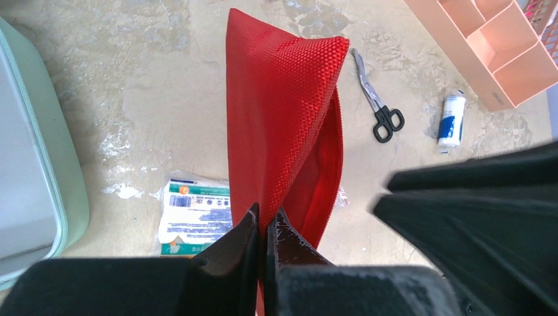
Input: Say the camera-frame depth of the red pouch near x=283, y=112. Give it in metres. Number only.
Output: 0.099
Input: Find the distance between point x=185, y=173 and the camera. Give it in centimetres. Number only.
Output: 32.8
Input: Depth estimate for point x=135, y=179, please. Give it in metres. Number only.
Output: 0.309
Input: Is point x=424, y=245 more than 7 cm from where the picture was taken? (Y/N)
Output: Y
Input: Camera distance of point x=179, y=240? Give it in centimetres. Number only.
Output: 31.9
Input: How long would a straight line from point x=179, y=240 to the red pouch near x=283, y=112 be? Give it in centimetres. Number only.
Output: 27.1
